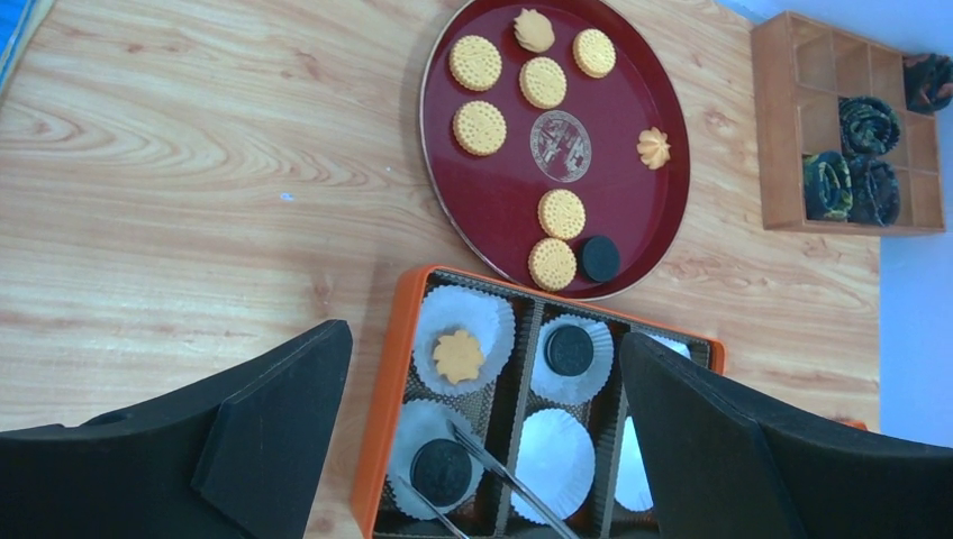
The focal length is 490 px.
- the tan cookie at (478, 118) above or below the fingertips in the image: Above
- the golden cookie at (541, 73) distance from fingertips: 37.1 centimeters
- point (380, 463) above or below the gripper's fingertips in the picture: Below
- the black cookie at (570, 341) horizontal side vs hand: Right
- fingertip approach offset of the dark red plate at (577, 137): 33.1 centimeters
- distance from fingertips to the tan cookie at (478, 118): 31.3 centimeters
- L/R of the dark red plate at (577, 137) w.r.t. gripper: Right
